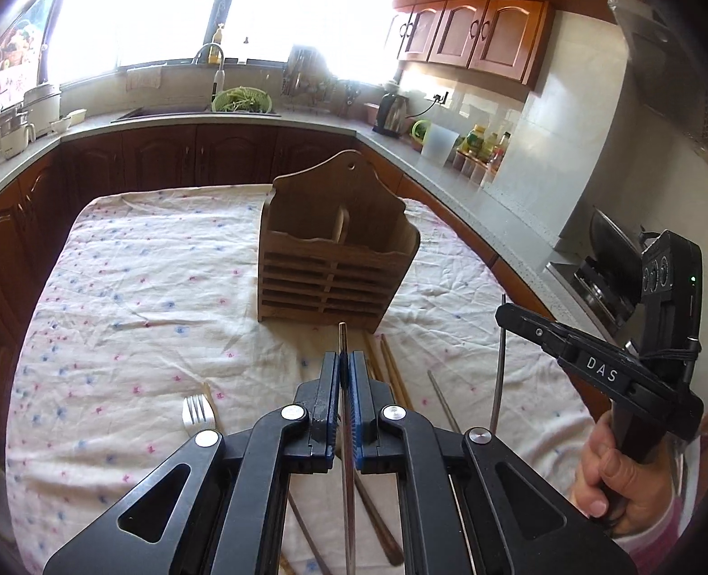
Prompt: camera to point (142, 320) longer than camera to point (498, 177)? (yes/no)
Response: no

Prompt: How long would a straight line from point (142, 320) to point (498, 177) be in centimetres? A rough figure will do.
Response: 109 cm

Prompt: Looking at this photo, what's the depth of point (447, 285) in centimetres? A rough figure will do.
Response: 46 cm

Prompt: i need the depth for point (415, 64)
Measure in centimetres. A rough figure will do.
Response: 144 cm

